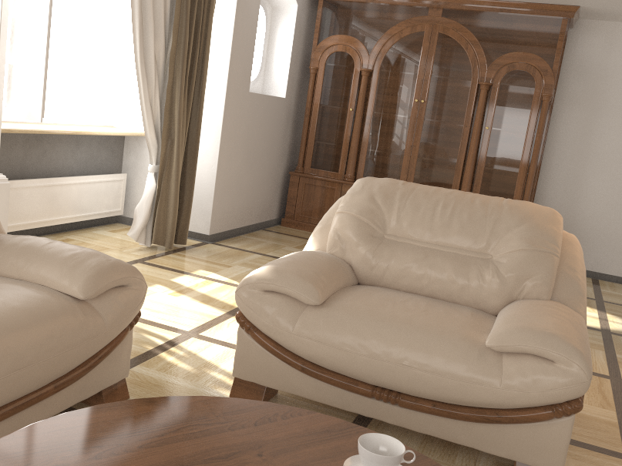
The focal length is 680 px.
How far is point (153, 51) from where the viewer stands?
180 inches

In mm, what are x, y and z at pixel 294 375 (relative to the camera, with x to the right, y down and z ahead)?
(-63, 548, 2629)

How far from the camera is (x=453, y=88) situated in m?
6.14

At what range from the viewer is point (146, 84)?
461 centimetres

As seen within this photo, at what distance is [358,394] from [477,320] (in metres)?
0.53

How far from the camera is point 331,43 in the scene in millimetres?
6468

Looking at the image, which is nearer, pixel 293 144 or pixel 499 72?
pixel 499 72

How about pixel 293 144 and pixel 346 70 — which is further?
pixel 293 144

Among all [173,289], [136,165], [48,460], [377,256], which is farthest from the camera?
[136,165]

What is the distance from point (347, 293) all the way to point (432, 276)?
0.41 metres

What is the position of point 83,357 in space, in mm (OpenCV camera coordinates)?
(-739, 403, 2199)

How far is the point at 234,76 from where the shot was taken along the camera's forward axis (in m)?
5.42

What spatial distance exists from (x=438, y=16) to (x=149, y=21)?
2.78 metres

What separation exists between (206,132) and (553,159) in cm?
326

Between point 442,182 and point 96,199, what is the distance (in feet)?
9.97

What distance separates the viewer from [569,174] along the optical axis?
642 centimetres

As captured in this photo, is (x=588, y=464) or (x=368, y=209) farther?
(x=368, y=209)

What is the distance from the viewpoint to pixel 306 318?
256 cm

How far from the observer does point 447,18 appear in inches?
240

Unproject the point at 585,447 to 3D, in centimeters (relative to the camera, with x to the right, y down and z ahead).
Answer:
(109, 85, 276)

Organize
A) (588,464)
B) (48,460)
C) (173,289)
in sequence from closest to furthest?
(48,460) → (588,464) → (173,289)

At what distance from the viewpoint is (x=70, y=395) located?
7.39 ft

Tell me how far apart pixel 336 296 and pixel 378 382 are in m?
0.39
